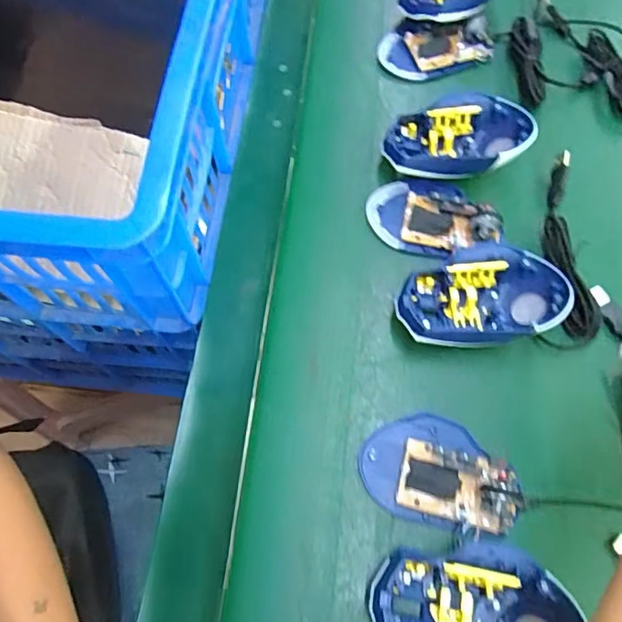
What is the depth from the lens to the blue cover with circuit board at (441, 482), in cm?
36.3
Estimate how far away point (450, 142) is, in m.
0.438
